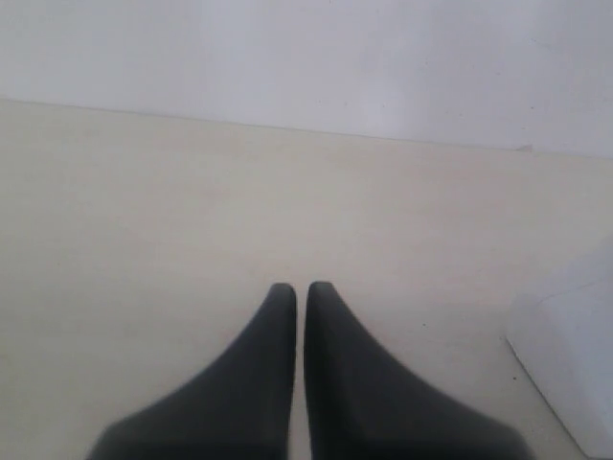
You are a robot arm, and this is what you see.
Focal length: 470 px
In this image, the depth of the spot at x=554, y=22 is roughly 22 inches.
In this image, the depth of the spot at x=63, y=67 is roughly 25 inches.
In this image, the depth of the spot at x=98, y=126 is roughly 24 inches.
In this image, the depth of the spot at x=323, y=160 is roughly 23 inches.
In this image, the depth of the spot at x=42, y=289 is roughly 13 inches.
